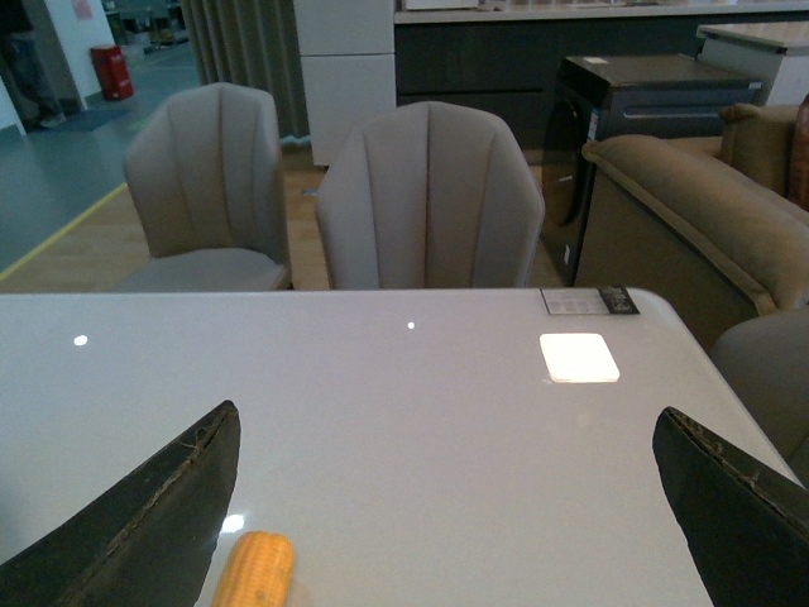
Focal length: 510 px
Would the corn remain out ahead of the end effector after it moves 0.3 meters forward? Reply YES or NO.
Answer: NO
Say whether the corn is left of the gripper. Reply YES or NO.
Answer: YES
